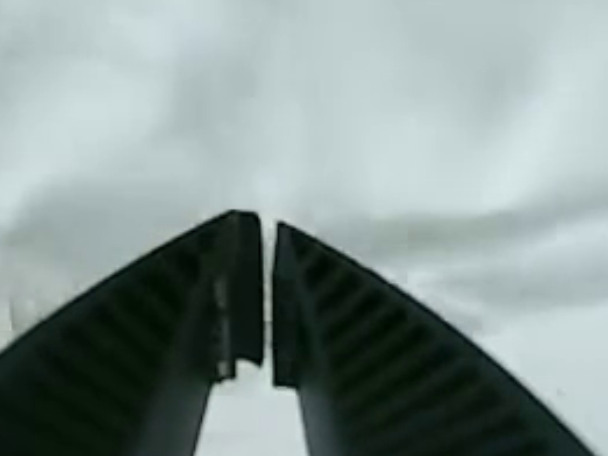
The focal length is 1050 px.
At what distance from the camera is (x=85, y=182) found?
20.0cm

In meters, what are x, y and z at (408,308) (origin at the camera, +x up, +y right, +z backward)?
(-0.009, 0.011, -0.116)

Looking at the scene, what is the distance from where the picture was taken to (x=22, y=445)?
0.095 meters

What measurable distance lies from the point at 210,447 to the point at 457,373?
5.06 inches

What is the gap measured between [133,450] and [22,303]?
0.121 meters

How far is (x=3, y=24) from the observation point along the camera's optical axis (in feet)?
0.612

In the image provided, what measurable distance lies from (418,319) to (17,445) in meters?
0.043

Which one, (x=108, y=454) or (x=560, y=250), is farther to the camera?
(x=560, y=250)

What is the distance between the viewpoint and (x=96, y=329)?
0.111 m

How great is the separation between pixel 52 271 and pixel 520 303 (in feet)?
0.307

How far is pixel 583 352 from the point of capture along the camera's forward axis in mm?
226

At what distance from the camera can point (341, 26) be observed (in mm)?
188

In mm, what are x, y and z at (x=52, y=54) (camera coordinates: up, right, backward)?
(31, -46, -190)

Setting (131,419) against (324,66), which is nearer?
(131,419)

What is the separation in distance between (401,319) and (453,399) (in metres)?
0.014

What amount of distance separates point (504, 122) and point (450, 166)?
0.013 metres

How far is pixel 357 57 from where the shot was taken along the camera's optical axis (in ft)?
0.625

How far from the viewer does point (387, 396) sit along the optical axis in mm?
103

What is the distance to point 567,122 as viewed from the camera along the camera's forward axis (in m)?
0.199

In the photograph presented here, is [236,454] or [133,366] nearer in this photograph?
[133,366]

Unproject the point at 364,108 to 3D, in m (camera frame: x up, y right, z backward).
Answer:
(0.022, 0.011, -0.195)
